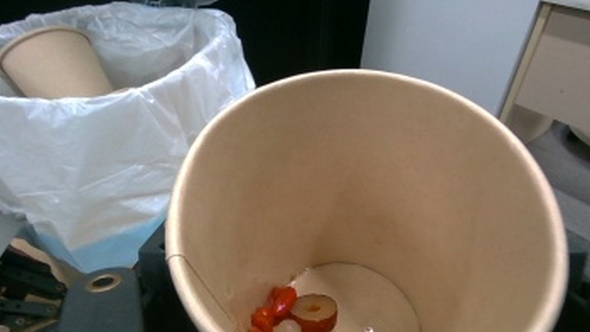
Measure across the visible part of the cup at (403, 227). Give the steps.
Physical size ≈ 7.5 cm
Opposite edges: (167, 227), (563, 227)
Size in pixels = 563 - 167 = 396 px
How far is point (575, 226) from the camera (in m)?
1.32
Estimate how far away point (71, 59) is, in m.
0.30
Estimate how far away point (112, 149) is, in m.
0.22
